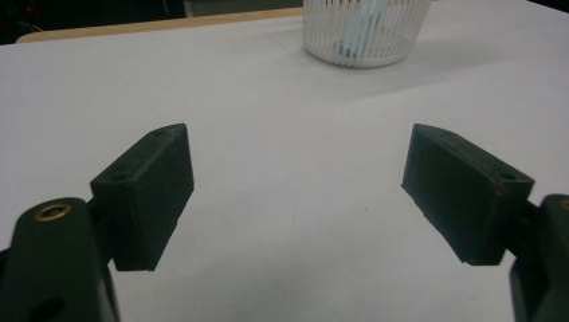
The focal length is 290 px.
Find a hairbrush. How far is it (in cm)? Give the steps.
Pixel: (368, 16)
Endpoints: (347, 19), (371, 31)
Apparent size = √((371 - 347)² + (31 - 19)²) = 27 px
Real size ≈ 2.5 cm
Distance from the camera = focal length · real size / apparent size = 290 · 2.5 / 27 = 26.9 cm
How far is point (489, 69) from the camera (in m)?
0.32
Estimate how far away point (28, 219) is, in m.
0.06
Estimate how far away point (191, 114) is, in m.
0.22
